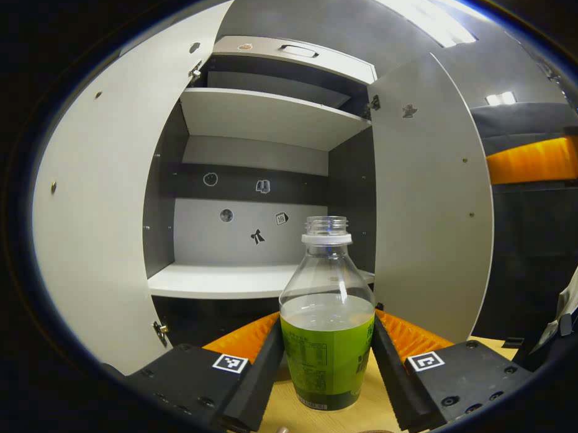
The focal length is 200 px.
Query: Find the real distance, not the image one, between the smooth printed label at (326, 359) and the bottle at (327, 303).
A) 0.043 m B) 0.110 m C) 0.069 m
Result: A
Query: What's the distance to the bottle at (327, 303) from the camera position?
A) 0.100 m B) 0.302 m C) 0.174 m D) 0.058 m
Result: A
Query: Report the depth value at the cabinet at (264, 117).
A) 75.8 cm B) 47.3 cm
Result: B
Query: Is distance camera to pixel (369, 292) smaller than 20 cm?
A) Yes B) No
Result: A
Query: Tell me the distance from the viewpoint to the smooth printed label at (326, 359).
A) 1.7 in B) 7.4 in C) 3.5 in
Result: C
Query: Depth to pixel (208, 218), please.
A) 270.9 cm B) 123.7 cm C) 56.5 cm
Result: C
